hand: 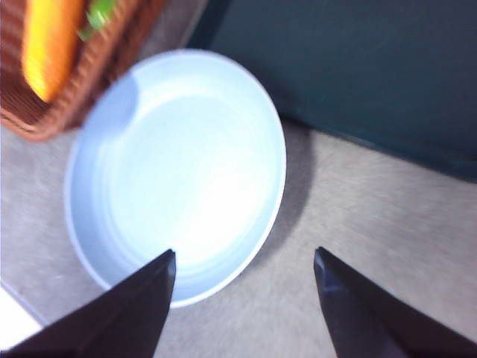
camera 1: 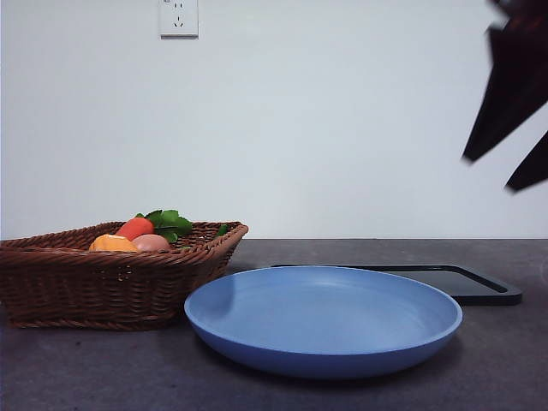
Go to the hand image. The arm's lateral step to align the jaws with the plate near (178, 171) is 5.7cm to the left.
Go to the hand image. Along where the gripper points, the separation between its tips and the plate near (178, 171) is 16.5cm.
